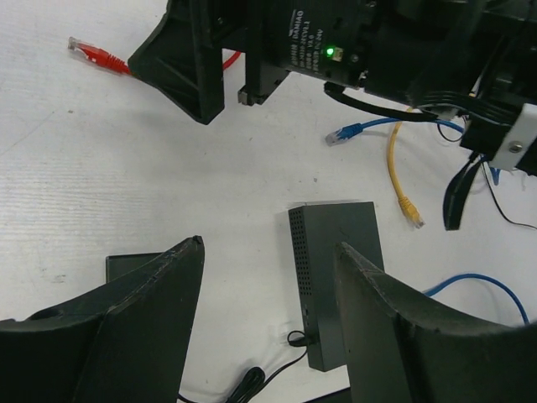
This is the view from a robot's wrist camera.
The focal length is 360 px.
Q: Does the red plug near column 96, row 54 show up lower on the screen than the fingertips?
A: No.
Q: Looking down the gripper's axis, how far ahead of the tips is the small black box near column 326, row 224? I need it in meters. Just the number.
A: 0.138
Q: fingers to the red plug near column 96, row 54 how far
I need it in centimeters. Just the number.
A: 25.1
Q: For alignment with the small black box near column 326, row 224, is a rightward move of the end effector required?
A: Yes.
